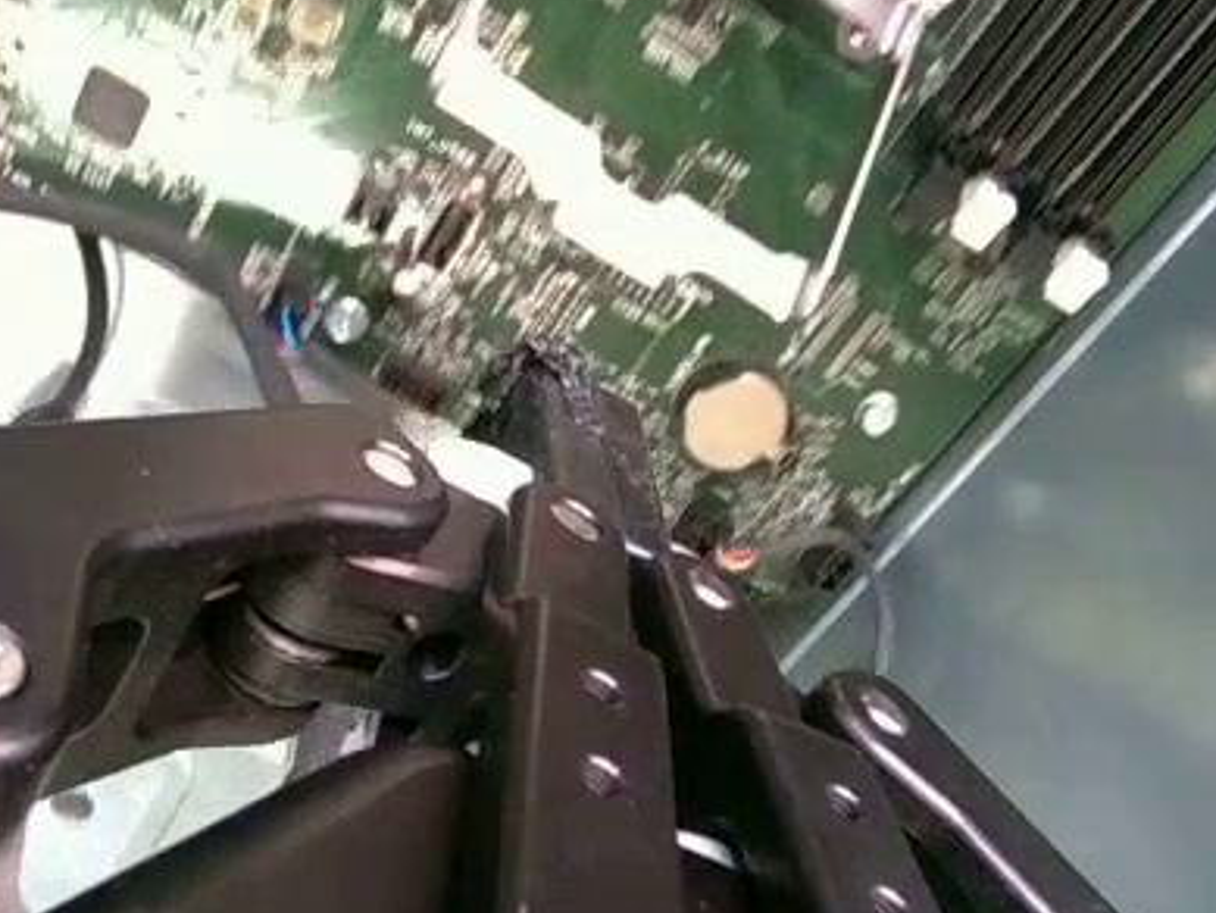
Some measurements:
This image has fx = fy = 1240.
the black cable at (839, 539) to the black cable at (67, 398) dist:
6.0 in.
